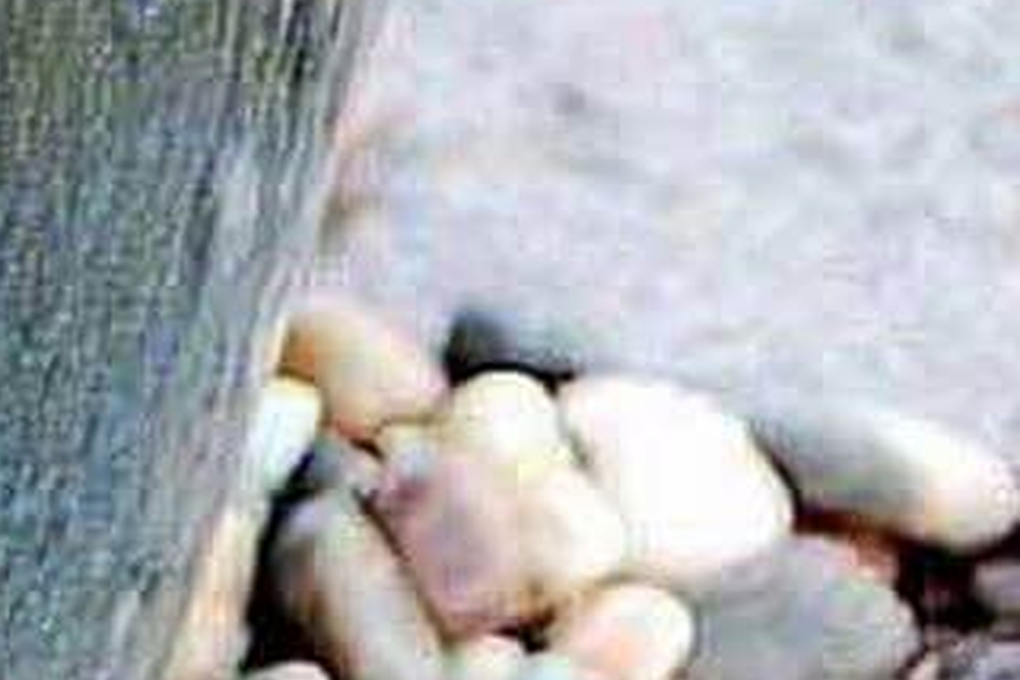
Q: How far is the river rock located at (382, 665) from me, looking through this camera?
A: The camera sees the river rock located at (382, 665) at a depth of 1.36 metres.
